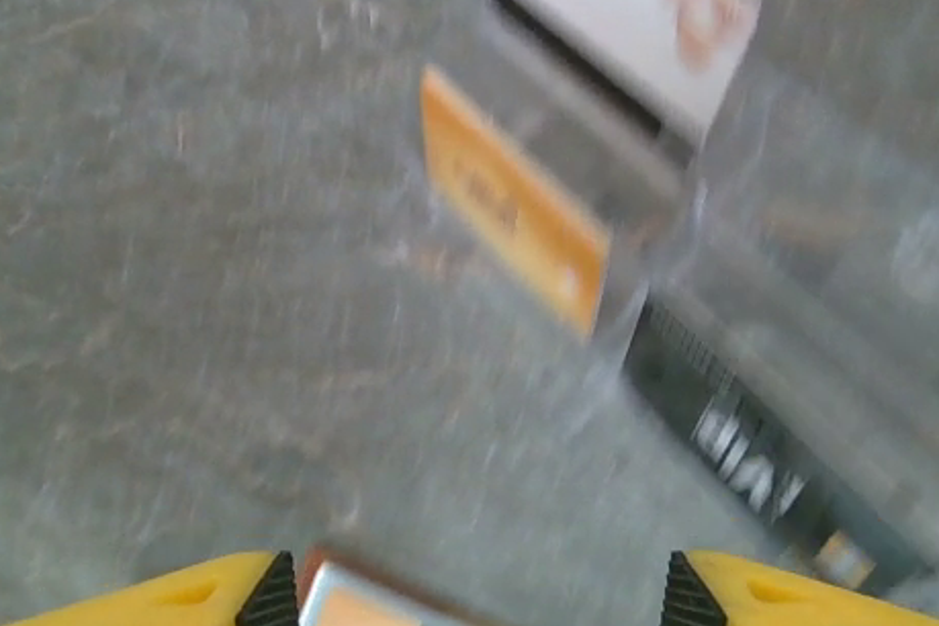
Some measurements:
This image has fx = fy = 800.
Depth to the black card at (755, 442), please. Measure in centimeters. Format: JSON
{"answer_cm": 19.6}
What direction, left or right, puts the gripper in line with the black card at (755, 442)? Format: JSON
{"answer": "right"}
